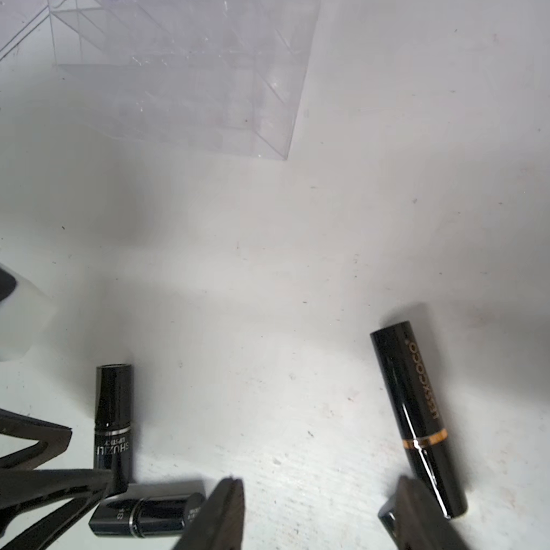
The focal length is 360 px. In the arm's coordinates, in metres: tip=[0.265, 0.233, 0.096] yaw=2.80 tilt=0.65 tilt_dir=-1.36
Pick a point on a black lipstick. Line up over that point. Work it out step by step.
Black lipstick: pixel (415, 406)
Spot straight below the gripper: (384, 414)
Gap right in the picture ≈ 0.017 m
Gap up in the picture ≈ 0.008 m
Picture right, in the arm's axes = (cos(yaw), sin(yaw)) = (cos(2.80), sin(2.80)) = (-0.942, 0.335)
Picture up, in the arm's axes = (-sin(yaw), cos(yaw)) = (-0.335, -0.942)
Move = gap right × picture right + gap up × picture up = 0.017 × (-0.942, 0.335) + 0.008 × (-0.335, -0.942) = (-0.019, -0.002) m
New position = tip + move = (0.265, 0.233) + (-0.019, -0.002) = (0.246, 0.231) m
Distance to move = √((-0.019)² + (-0.002)²) = 0.019 m
Lined up to begin with (within 0.02 m)? 0.019 < 0.02, so yes
